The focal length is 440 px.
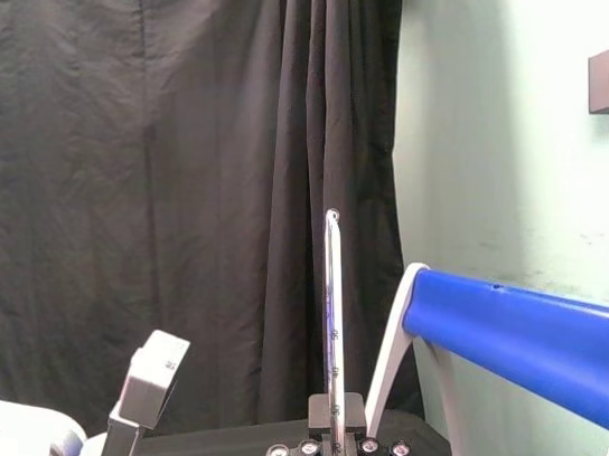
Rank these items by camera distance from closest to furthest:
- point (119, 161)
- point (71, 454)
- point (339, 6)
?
point (71, 454) → point (339, 6) → point (119, 161)

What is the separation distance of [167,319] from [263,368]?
326mm

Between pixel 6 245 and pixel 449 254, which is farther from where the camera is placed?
pixel 6 245

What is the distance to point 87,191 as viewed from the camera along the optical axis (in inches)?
48.08

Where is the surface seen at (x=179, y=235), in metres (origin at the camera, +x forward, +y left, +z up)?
(1.190, 0.336, -0.020)

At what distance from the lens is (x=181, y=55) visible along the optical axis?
3.928ft

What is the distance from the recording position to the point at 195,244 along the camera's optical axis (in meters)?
1.183

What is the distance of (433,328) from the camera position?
1.414 feet

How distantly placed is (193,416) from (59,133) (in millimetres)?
860

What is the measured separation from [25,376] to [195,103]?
2.964ft

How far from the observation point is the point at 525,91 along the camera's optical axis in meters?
0.842

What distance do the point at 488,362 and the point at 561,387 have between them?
7.1 centimetres

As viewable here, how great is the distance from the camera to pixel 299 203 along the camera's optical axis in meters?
1.025

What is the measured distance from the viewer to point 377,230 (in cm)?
102.1

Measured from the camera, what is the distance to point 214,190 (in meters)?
1.179

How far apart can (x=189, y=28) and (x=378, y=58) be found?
525mm

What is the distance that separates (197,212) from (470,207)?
69.0 cm

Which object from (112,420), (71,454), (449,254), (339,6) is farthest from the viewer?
(449,254)

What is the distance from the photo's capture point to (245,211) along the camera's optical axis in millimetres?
1157

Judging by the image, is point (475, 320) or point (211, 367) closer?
point (475, 320)

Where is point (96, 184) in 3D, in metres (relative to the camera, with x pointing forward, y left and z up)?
(1.219, 0.571, 0.118)

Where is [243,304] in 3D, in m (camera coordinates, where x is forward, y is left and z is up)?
(1.144, 0.159, -0.201)

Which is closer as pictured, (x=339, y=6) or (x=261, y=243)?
(x=339, y=6)
